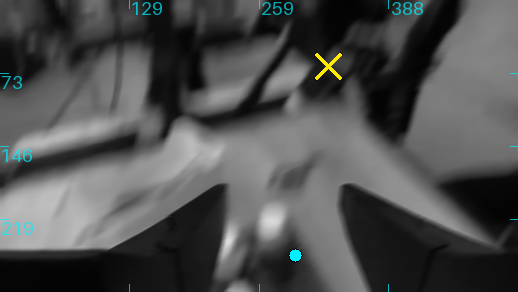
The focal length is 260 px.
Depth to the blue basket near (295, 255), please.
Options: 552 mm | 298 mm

298 mm

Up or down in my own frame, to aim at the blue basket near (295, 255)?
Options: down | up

down

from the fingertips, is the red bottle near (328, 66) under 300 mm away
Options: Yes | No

Yes

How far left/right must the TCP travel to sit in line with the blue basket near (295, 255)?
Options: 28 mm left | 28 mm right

28 mm right

